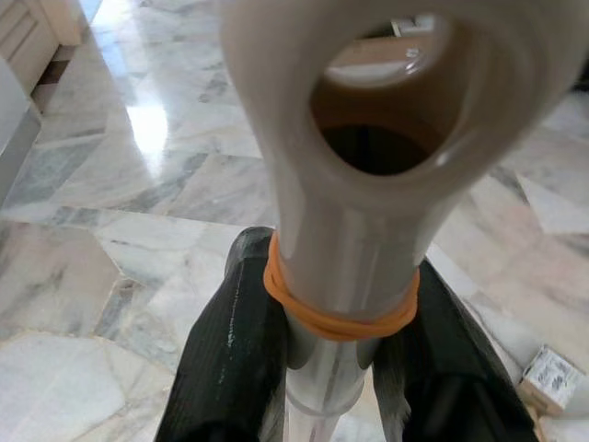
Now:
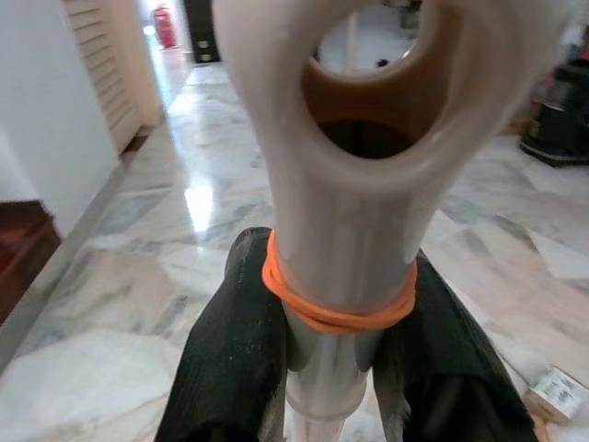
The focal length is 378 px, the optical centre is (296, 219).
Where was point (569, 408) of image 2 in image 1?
[563, 397]
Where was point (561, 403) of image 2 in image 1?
[556, 392]
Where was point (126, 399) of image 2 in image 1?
[69, 422]
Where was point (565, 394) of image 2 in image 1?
[559, 380]
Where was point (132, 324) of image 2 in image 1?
[69, 324]
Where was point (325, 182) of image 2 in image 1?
moved
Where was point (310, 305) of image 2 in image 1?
moved
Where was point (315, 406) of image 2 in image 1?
moved
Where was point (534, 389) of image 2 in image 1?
[526, 375]
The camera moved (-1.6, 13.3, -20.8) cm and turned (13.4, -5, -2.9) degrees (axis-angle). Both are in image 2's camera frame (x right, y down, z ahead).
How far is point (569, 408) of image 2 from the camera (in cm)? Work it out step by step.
Match in image 1: (563, 397)
Lens distortion: small
Without the rotation = (563, 397) rotated by (-13.4, 5, 2.9) degrees = (654, 561)
Disparity in y = 561 - 408 = 153 px
Pixels from centre = 561 - 219 = 342 px
Depth = (focal length × move down - pixels from centre × move ahead) / disparity = (378 × 13.3 - 342 × (-20.8)) / 153 = (5027.4 - (-7113.6)) / 153 = 12141 / 153 = 79.4 cm
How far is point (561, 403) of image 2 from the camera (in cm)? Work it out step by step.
Match in image 1: (556, 392)
Lens distortion: small
Without the rotation = (556, 392) rotated by (-13.4, 5, 2.9) degrees = (644, 552)
Disparity in y = 552 - 403 = 149 px
Pixels from centre = 552 - 219 = 333 px
Depth = (focal length × move down - pixels from centre × move ahead) / disparity = (378 × 13.3 - 333 × (-20.8)) / 149 = (5027.4 - (-6926.4)) / 149 = 11953.8 / 149 = 80.2 cm
